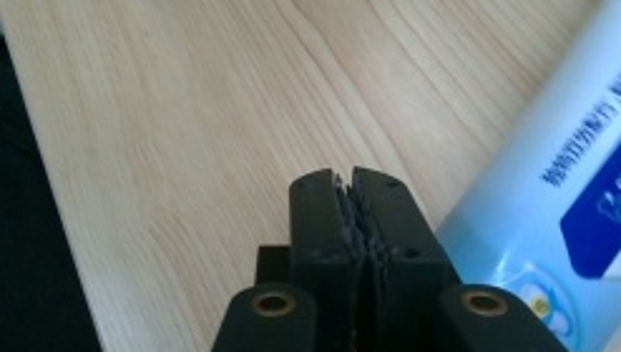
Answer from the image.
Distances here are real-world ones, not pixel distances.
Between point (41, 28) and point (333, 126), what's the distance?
0.109 m.
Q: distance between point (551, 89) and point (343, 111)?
0.054 m.
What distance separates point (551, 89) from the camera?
0.116 m.
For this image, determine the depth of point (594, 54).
0.116 m.
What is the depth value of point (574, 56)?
0.120 m.
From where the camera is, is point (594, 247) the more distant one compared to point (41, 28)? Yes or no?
No.
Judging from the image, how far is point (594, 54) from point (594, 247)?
0.043 m.
